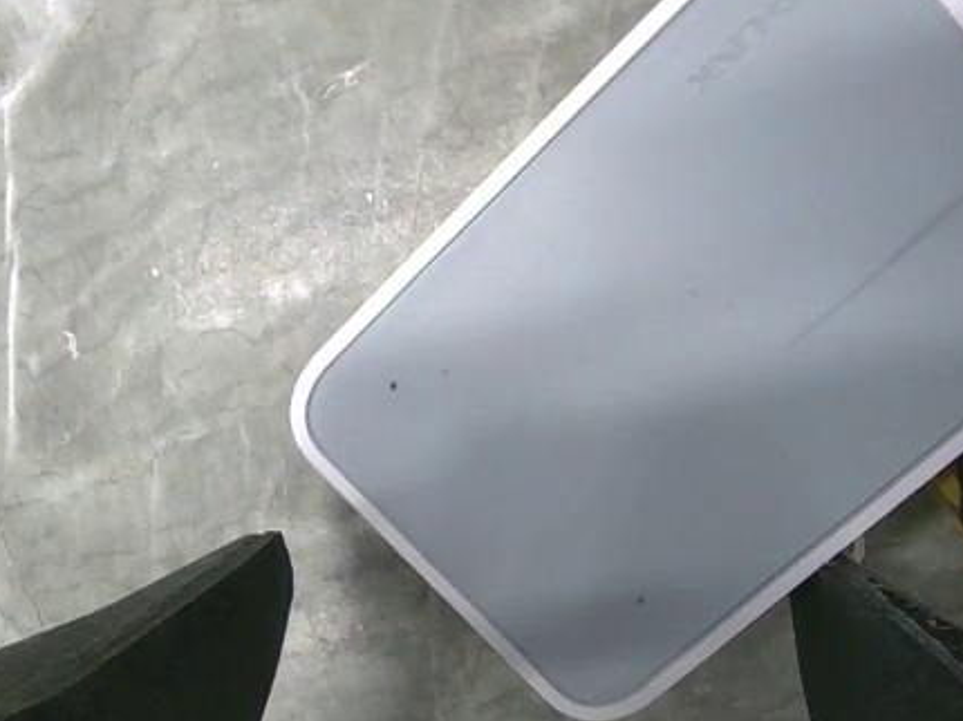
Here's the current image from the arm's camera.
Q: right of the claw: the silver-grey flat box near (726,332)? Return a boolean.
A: True
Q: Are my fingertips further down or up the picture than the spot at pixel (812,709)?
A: Up
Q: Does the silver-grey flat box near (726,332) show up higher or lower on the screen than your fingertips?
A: Higher
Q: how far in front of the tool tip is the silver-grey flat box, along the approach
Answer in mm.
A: 11
